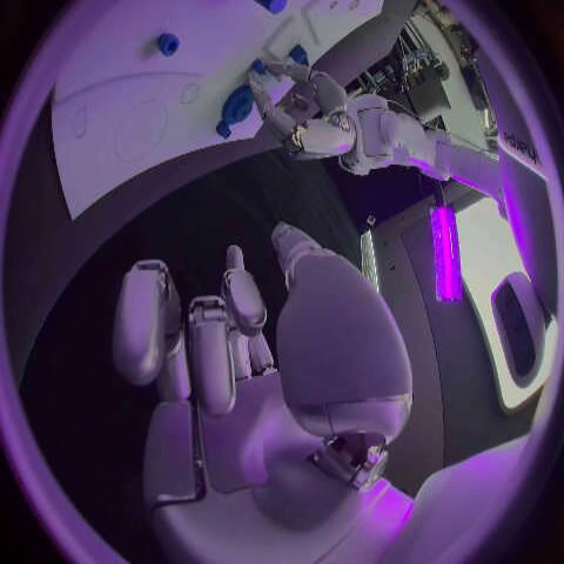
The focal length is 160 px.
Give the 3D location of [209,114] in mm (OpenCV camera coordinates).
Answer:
(-97, -189, 163)

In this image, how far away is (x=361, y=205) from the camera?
260.5 cm

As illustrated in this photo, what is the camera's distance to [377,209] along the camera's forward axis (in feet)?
8.320

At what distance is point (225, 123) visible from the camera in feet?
0.644

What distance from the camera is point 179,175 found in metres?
0.247

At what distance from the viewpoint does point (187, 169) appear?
26.0 centimetres

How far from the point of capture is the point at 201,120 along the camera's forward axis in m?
0.161

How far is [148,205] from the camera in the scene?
21.2 centimetres

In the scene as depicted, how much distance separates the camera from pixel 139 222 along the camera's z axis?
0.658 ft

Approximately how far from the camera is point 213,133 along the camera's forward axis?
20.8cm
